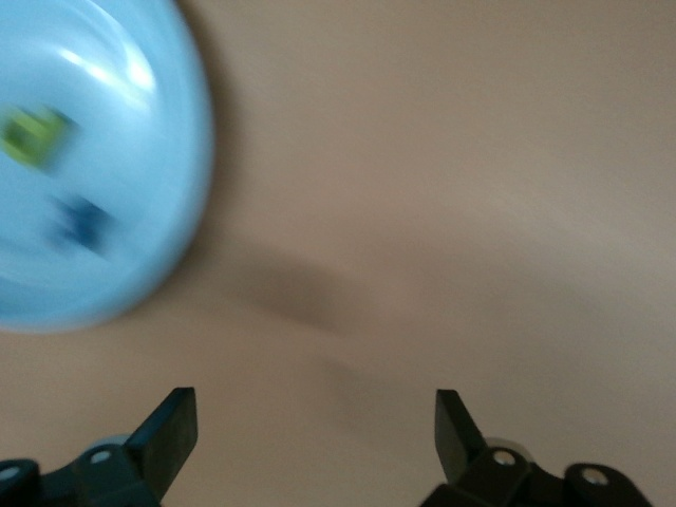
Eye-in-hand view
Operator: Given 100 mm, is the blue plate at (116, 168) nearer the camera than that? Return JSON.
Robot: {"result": false}
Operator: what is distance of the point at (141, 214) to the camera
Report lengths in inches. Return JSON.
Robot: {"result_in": 8.2}
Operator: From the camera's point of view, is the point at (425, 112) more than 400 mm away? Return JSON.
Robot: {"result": false}
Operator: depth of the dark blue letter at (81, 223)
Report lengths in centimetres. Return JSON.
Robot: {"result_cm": 21.4}
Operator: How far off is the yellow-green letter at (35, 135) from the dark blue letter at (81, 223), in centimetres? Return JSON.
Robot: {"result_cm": 4.7}
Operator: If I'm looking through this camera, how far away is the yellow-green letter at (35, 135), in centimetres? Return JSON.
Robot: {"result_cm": 20.3}
